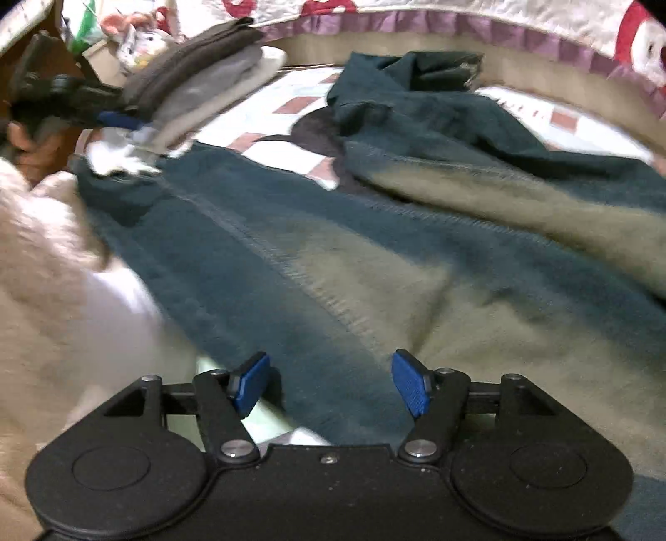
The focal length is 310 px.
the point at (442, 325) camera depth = 17.5cm.
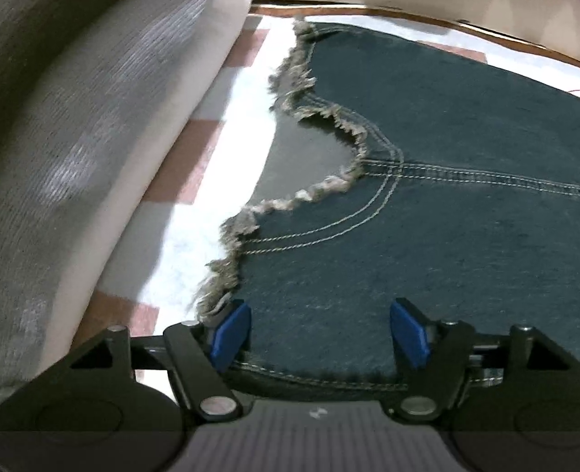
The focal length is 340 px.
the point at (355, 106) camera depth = 21.2cm.
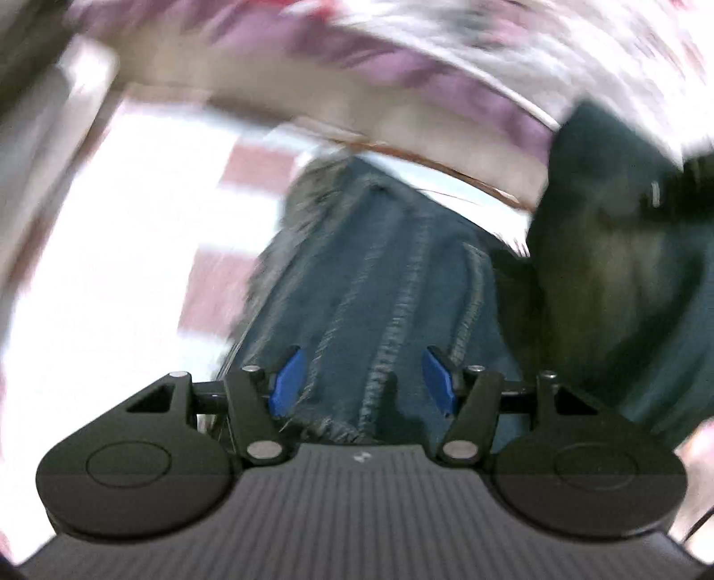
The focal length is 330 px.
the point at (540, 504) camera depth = 4.3cm.
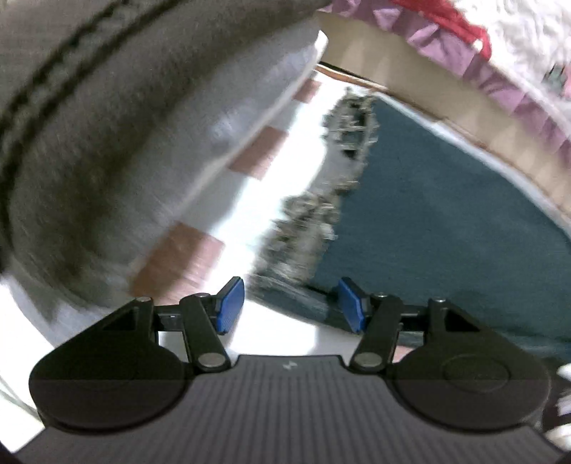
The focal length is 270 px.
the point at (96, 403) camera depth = 3.7cm.
